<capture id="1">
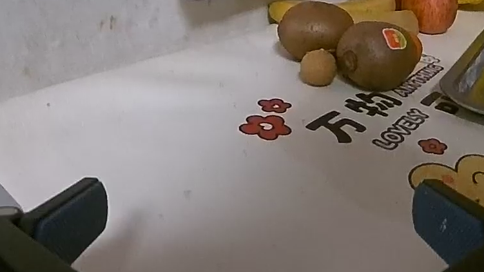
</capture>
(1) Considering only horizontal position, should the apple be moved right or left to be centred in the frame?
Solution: left
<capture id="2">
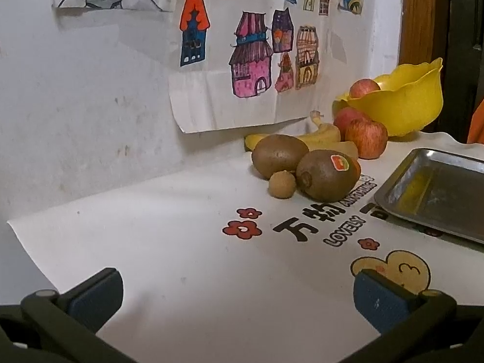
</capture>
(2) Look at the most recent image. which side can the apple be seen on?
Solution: right
